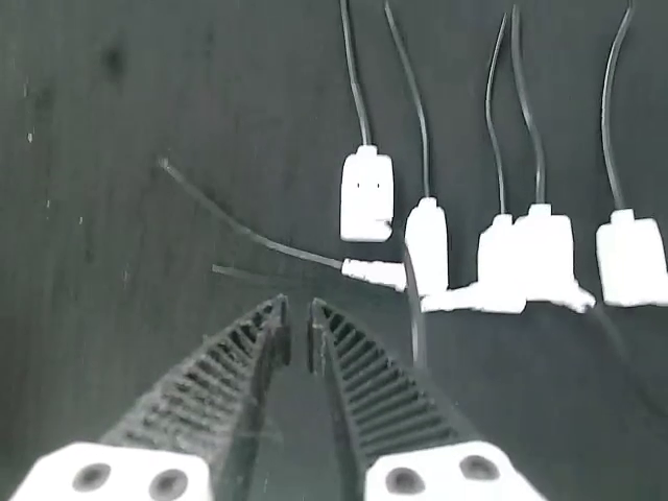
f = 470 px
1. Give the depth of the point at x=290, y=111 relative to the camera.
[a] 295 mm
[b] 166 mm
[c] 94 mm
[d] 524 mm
[a] 295 mm
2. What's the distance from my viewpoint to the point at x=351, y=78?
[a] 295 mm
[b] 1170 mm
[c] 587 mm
[a] 295 mm
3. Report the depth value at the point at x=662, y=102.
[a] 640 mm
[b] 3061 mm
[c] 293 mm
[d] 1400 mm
[c] 293 mm
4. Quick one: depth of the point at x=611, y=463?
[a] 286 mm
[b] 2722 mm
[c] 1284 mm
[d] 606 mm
[a] 286 mm
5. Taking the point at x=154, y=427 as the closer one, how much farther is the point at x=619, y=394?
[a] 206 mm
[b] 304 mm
[a] 206 mm
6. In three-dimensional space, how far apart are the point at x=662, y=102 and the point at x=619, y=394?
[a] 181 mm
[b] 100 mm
[a] 181 mm
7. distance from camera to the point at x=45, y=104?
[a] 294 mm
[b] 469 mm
[a] 294 mm
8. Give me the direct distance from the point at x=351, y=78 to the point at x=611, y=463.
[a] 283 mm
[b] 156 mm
[a] 283 mm
